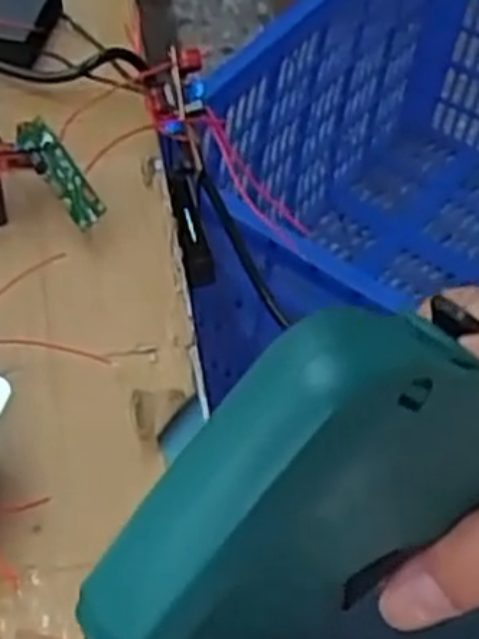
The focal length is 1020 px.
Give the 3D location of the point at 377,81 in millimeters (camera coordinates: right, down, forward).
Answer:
(177, -309, 1388)

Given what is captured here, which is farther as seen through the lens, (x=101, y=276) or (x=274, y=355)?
(x=101, y=276)

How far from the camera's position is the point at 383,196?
148.7cm

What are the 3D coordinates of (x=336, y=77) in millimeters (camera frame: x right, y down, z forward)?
(114, -288, 1268)

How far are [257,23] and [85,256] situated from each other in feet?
4.451

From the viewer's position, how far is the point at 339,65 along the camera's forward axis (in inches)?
49.35

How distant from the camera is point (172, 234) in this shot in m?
0.410

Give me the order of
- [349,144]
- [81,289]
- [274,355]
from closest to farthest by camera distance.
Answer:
[274,355] → [81,289] → [349,144]

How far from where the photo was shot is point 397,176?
151.1 centimetres

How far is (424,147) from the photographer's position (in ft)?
5.014

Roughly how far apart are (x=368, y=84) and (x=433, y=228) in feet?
0.745

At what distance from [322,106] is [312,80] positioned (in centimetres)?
8.9

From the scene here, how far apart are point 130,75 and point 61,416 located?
0.569ft

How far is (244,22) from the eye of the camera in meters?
1.672

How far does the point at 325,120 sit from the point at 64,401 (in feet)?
3.344

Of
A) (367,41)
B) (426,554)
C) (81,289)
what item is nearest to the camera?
(426,554)

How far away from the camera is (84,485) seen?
0.340 metres

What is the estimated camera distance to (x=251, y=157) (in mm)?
1192

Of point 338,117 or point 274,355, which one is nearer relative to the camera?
point 274,355

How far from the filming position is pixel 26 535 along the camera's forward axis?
0.328 m

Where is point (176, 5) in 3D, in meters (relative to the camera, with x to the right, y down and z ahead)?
(-0.105, -0.512, 1.715)

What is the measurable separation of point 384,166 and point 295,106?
326mm
